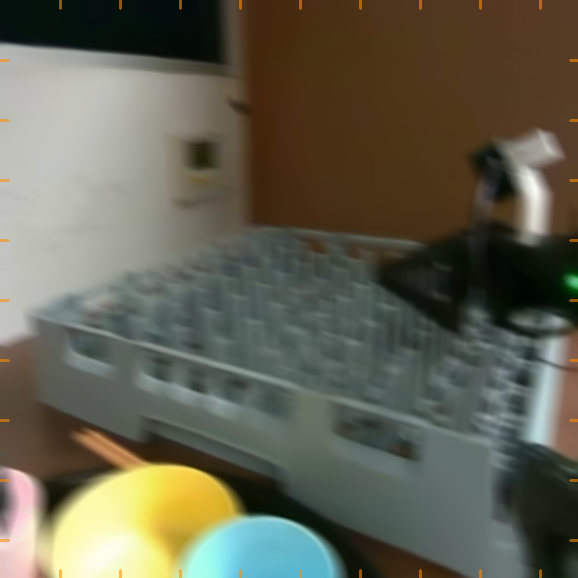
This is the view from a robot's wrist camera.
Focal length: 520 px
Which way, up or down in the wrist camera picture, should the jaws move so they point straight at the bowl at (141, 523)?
Down.

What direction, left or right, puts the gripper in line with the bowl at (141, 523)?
Left.

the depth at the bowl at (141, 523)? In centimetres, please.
37.1 cm.

